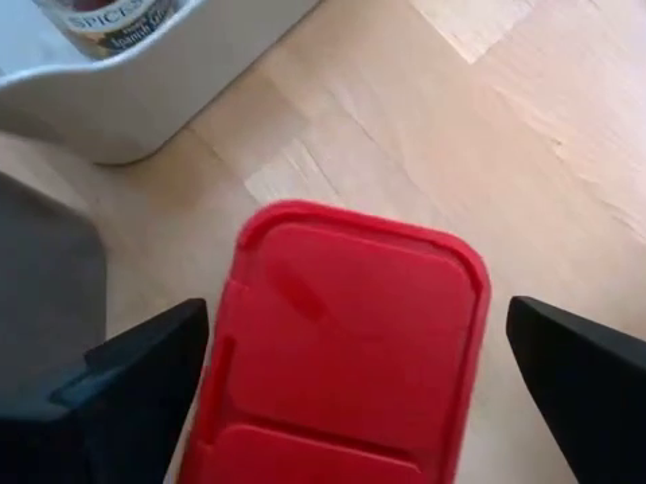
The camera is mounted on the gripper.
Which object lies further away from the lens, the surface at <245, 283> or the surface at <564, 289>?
The surface at <564, 289> is the farther one.

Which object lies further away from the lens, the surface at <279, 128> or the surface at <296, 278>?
The surface at <279, 128> is the farther one.

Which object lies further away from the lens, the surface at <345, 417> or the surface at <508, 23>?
The surface at <508, 23> is the farther one.

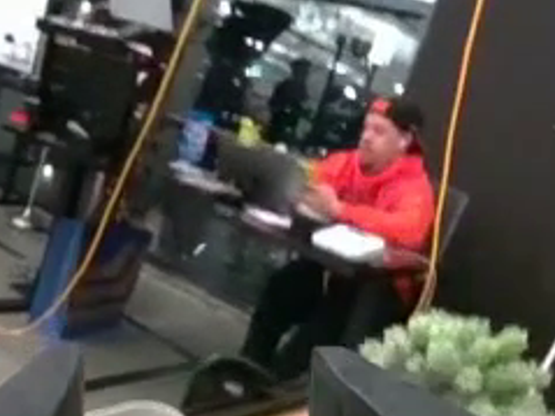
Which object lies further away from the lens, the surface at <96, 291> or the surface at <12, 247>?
The surface at <12, 247> is the farther one.

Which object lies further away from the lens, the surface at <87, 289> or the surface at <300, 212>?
The surface at <87, 289> is the farther one.

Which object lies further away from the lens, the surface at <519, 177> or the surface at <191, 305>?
The surface at <191, 305> is the farther one.

